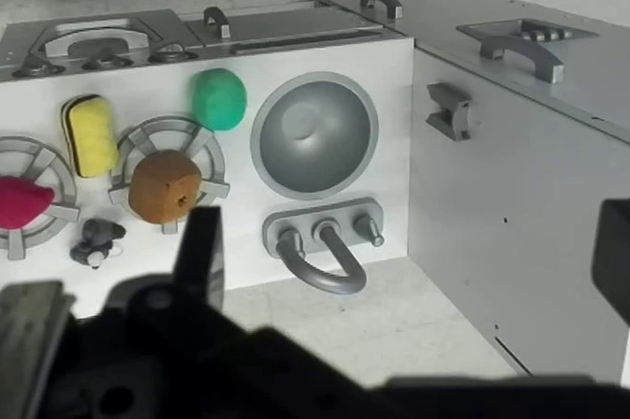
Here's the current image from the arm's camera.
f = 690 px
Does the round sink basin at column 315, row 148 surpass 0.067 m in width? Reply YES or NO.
YES.
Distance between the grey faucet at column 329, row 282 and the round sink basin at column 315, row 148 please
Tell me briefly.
0.171 m
